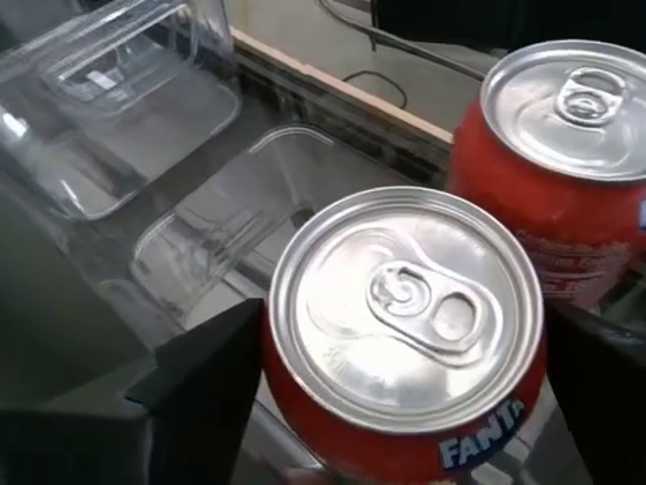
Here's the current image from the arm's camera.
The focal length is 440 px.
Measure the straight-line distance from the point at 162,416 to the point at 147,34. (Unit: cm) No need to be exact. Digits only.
21
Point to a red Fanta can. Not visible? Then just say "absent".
407,330
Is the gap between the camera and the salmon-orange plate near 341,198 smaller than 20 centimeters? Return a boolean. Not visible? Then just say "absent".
absent
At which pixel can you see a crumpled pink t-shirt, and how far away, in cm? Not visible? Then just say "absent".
absent
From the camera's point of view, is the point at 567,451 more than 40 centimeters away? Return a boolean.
false
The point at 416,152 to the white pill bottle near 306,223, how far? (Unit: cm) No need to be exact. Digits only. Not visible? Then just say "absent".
absent
